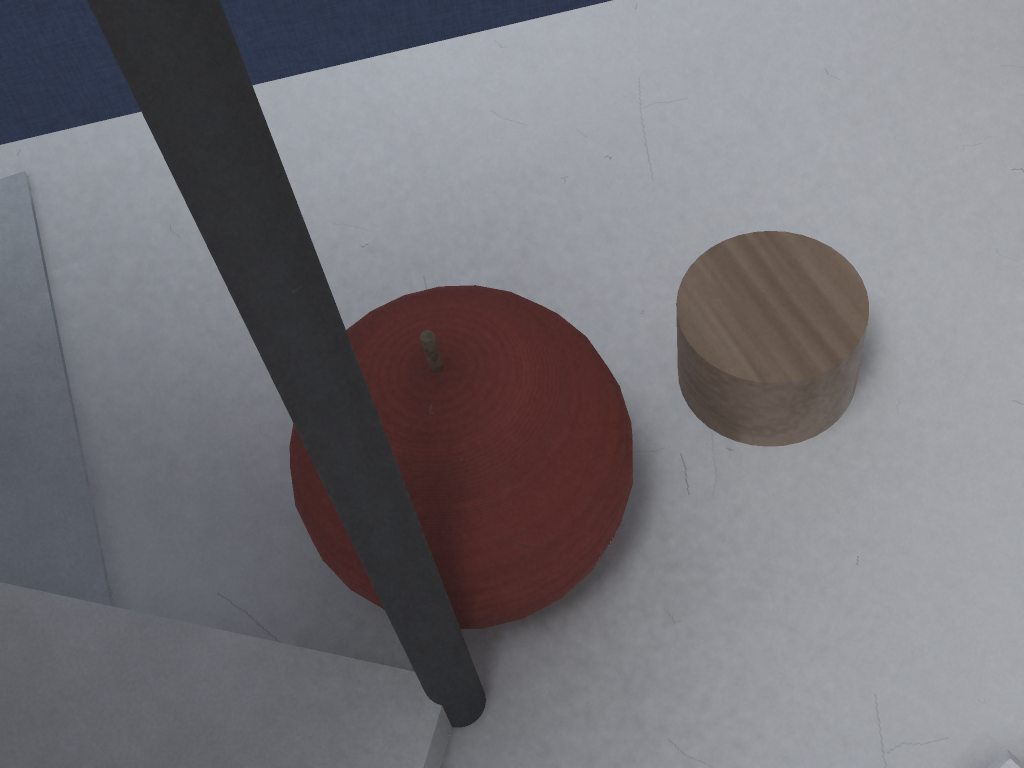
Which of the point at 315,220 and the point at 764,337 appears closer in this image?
the point at 764,337

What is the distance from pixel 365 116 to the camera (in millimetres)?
370

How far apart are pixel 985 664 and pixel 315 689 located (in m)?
0.13

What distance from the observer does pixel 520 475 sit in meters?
0.23

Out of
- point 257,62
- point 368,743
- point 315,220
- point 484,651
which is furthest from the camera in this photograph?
point 257,62

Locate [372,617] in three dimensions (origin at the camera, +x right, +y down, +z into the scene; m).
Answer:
(-0.030, 0.051, 0.285)

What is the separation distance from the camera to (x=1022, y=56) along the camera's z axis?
1.159 ft

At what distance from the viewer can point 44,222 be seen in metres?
0.36

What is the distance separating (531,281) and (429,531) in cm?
11.1

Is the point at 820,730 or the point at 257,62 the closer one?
the point at 820,730

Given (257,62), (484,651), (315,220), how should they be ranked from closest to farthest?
(484,651), (315,220), (257,62)

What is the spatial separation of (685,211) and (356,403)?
18.6 cm

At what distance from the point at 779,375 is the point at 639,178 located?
90 mm

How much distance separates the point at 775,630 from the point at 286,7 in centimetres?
57.3

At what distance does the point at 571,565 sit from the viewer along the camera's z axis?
248mm

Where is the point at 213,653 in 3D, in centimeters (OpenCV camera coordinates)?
(-6.1, 5.5, 26.8)

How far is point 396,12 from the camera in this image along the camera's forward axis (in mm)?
764

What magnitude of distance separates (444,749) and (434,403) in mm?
75

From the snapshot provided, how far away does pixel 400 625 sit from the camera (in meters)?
0.22

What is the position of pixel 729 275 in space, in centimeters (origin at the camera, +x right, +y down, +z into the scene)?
(4.8, -2.4, 29.2)

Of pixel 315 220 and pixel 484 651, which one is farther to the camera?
pixel 315 220

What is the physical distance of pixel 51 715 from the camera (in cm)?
26.5

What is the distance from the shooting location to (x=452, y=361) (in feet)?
0.79
